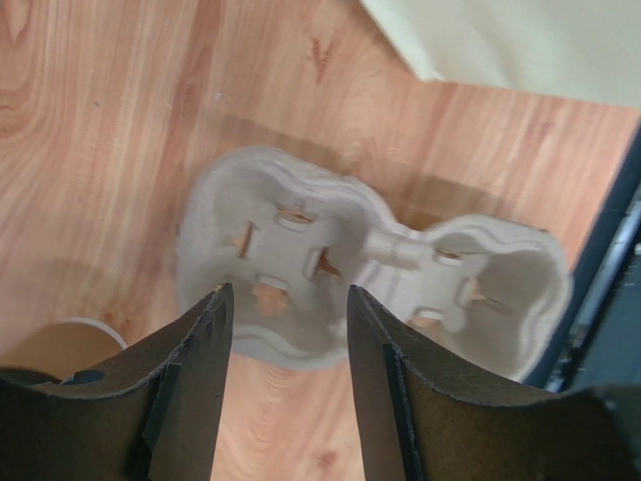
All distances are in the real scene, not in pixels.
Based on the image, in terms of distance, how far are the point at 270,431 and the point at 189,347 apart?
0.228 meters

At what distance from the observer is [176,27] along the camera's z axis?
0.739 feet

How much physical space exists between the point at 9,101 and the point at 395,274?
22.2 centimetres

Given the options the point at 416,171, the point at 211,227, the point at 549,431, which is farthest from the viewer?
the point at 416,171

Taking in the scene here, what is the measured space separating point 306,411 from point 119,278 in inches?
5.90

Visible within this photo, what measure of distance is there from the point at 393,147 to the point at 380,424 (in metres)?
0.195

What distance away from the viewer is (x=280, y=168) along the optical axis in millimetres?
210

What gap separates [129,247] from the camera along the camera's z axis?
9.72 inches

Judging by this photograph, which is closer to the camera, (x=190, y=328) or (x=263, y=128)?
(x=190, y=328)

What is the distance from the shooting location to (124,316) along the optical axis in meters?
0.256

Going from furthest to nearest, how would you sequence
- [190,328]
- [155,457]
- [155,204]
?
[155,204]
[190,328]
[155,457]

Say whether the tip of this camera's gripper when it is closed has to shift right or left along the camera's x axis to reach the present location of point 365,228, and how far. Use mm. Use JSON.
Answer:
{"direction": "right", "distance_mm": 33}

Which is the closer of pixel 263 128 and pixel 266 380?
pixel 263 128

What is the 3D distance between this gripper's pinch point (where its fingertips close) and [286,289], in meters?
0.098

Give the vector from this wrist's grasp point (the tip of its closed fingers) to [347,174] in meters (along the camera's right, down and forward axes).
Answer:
(0.026, -0.060, 0.110)

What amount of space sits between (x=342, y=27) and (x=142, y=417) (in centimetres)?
23.4

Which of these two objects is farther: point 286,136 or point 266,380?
point 266,380

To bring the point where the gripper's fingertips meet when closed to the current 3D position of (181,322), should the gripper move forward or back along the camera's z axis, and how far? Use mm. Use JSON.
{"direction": "back", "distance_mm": 43}

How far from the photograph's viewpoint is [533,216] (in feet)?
0.940

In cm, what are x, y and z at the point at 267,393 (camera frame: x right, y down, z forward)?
(-3.6, 10.1, 28.4)

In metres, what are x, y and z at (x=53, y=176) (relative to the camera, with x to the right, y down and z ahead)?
(-0.149, -0.036, 0.231)

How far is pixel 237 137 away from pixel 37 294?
15.0cm

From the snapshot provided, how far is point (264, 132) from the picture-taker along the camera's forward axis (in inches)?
9.67

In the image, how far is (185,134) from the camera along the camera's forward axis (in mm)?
238

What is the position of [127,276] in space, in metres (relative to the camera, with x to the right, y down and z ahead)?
(-0.115, 0.021, 0.251)

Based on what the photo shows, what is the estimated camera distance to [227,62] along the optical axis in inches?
9.19

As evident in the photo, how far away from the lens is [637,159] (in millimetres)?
292
